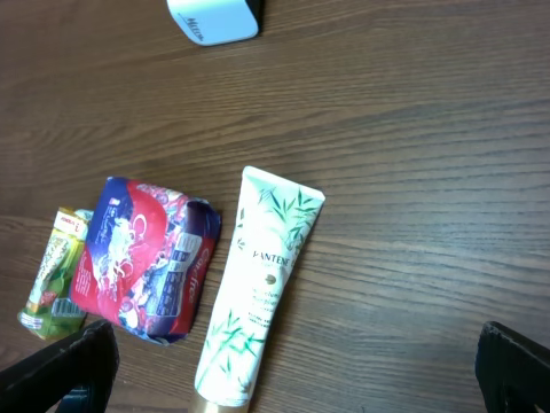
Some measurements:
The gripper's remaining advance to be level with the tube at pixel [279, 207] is 20.4 cm.
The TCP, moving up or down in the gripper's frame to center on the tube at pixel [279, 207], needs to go 5.7 cm down.
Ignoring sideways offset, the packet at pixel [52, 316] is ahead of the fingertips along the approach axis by 22.4 cm.
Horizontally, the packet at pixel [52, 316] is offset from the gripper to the left.
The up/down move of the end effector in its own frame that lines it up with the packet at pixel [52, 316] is 19.0 cm down.
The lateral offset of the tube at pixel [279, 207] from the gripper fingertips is 1.4 cm to the left.
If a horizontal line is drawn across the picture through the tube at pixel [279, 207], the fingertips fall below it.
